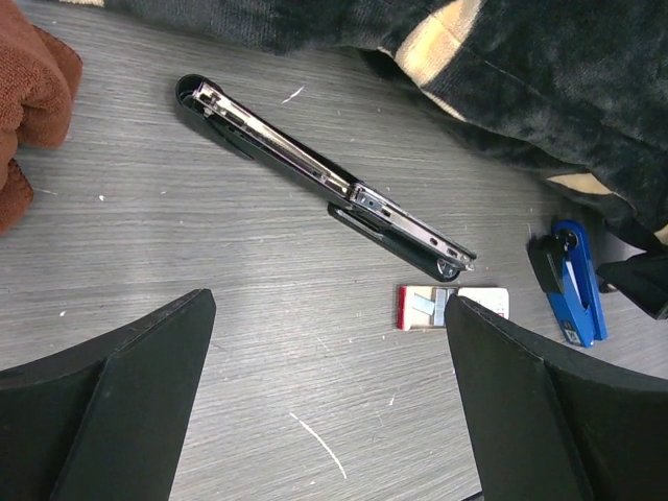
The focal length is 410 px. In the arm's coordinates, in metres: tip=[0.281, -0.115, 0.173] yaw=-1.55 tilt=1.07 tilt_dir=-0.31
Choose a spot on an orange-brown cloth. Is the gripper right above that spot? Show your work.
Orange-brown cloth: pixel (40, 68)
Spot straight below the gripper: (214, 294)
Offset right in the picture ≈ -0.098 m
Offset up in the picture ≈ 0.094 m
Picture right, in the arm's axes = (cos(yaw), sin(yaw)) = (cos(-1.55), sin(-1.55)) = (0.021, -1.000)
Picture up, in the arm's axes = (-sin(yaw), cos(yaw)) = (1.000, 0.021)
Move = offset right × picture right + offset up × picture up = -0.098 × (0.021, -1.000) + 0.094 × (1.000, 0.021) = (0.092, 0.100) m
New position = tip + move = (0.281, -0.115) + (0.092, 0.100) = (0.373, -0.015) m
Length of the move = √(0.092² + 0.100²) = 0.136 m
Lined up (within 0.02 m)? 0.136 ≥ 0.02, so no
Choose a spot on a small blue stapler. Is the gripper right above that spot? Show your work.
Small blue stapler: pixel (559, 256)
Spot straight below the gripper: (214, 294)
Offset right in the picture ≈ 0.365 m
Offset up in the picture ≈ 0.042 m
Picture right, in the arm's axes = (cos(yaw), sin(yaw)) = (cos(-1.55), sin(-1.55)) = (0.021, -1.000)
Picture up, in the arm's axes = (-sin(yaw), cos(yaw)) = (1.000, 0.021)
Move = offset right × picture right + offset up × picture up = 0.365 × (0.021, -1.000) + 0.042 × (1.000, 0.021) = (0.050, -0.364) m
New position = tip + move = (0.281, -0.115) + (0.050, -0.364) = (0.331, -0.479) m
Length of the move = √(0.050² + (-0.364)²) = 0.367 m
Lined up (within 0.02 m)? 0.367 ≥ 0.02, so no
